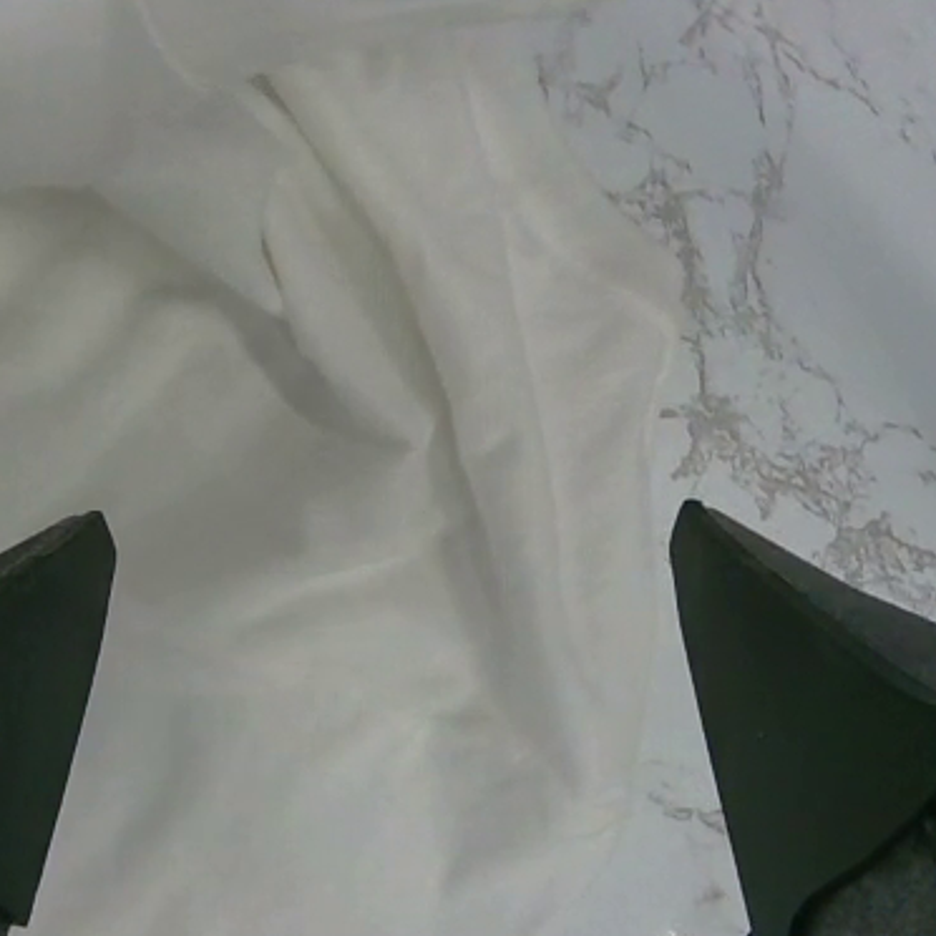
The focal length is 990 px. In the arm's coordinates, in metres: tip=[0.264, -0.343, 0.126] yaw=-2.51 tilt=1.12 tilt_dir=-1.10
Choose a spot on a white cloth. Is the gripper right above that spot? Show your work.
White cloth: at (320, 323)
Going straight down, the gripper lands at: (251, 575)
Error right in the image ~ 0.017 m
Error up in the image ~ 0.068 m
Image right, in the arm's axes = (cos(yaw), sin(yaw)) = (cos(-2.51), sin(-2.51)) = (-0.807, -0.590)
Image up, in the arm's axes = (-sin(yaw), cos(yaw)) = (0.590, -0.807)
Move = error right * image right + error up * image up = 0.017 * (-0.807, -0.590) + 0.068 * (0.590, -0.807) = (0.026, -0.065) m
New position = tip + move = (0.264, -0.343) + (0.026, -0.065) = (0.290, -0.408) m
Distance to move = sqrt(0.026**2 + (-0.065)**2) = 0.070 m
Lined up (within 0.02 m)? 0.070 >= 0.02, so no
